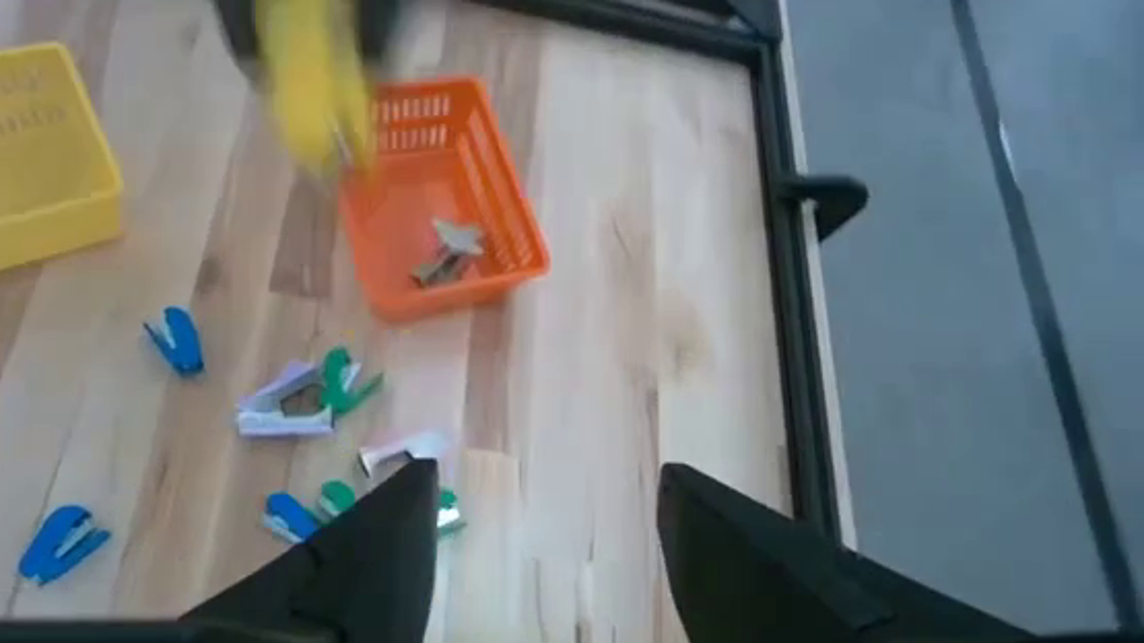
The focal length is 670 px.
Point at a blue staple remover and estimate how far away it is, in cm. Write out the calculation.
Pixel: (66, 538)
Endpoints: (39, 528), (76, 564)
Size in pixels = √((76 - 39)² + (564 - 528)²) = 52 px
Physical size ≈ 2.6 cm
Distance = focal length · physical size / size in pixels = 670 · 2.6 / 52 = 33.5 cm
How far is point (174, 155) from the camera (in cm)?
44.3
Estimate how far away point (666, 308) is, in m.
0.480
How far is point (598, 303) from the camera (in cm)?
46.9
